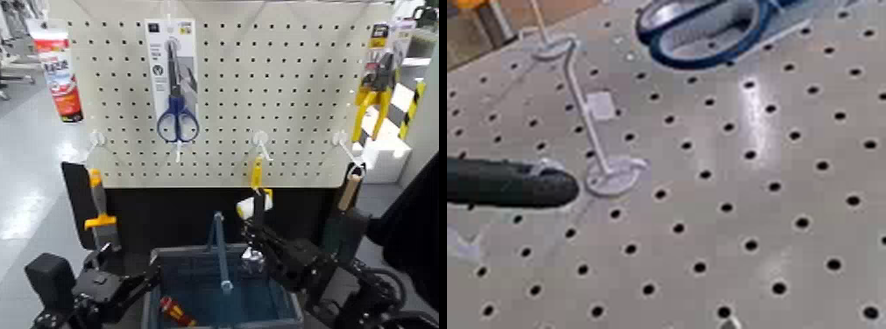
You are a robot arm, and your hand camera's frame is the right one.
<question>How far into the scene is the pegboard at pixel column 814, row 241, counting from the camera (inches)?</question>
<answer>12 inches.</answer>
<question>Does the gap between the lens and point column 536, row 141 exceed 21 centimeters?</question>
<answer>Yes.</answer>
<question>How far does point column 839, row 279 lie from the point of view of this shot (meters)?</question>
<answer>0.29 meters.</answer>
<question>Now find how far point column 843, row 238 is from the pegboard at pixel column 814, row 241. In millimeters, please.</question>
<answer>14 millimeters.</answer>
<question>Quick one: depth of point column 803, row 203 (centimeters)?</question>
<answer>32 centimeters.</answer>
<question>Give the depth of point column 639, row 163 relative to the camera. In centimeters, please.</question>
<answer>37 centimeters.</answer>
